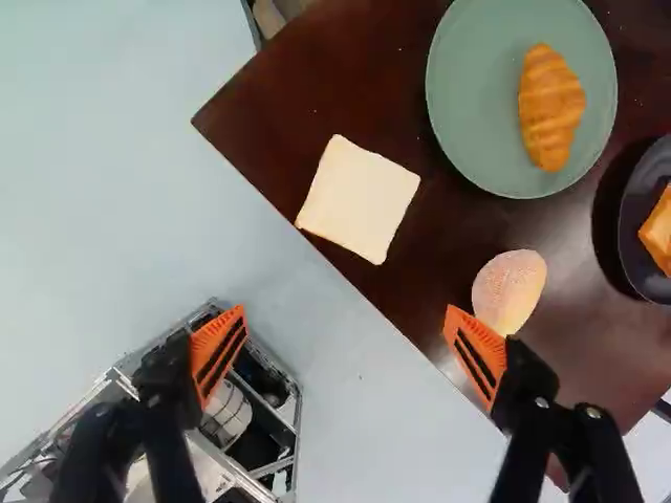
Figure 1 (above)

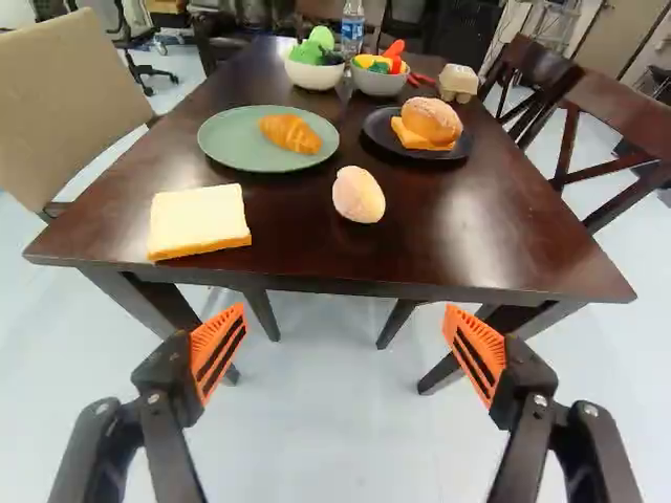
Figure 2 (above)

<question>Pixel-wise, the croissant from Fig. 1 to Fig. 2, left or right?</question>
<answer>Left</answer>
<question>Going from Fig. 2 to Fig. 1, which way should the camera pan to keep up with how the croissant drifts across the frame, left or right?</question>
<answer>Right</answer>
